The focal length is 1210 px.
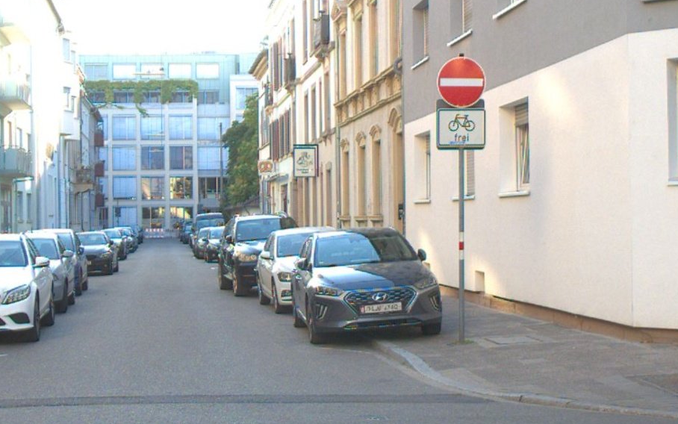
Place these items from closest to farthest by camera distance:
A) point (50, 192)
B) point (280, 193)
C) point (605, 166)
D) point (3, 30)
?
point (605, 166) → point (3, 30) → point (280, 193) → point (50, 192)

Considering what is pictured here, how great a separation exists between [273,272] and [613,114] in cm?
914

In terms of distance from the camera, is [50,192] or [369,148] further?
[50,192]

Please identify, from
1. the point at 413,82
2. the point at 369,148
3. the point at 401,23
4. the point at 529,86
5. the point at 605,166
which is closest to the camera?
the point at 605,166

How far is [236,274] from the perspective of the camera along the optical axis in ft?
90.2

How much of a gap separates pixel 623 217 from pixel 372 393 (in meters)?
4.59

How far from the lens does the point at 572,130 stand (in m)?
16.1

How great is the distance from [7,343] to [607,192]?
321 inches

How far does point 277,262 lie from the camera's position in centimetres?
2232

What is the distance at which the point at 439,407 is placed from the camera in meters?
10.3

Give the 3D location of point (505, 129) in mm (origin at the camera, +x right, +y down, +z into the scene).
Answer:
(2621, -1247, 19316)

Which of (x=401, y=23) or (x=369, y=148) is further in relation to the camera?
(x=369, y=148)

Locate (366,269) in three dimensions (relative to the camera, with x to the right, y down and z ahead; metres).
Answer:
(0.36, 0.73, 15.93)

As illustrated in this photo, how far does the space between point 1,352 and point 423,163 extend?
1269cm

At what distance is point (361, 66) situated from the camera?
34.0 metres

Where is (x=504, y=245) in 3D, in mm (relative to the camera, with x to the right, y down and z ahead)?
(2601, 518, 19314)

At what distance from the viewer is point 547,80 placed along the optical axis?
17.0 meters

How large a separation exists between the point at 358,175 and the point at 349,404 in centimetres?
2432

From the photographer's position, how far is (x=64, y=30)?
73003mm

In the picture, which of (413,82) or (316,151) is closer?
(413,82)

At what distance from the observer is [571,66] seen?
15898mm

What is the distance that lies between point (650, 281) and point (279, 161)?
44049 mm

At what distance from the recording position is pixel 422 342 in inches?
609
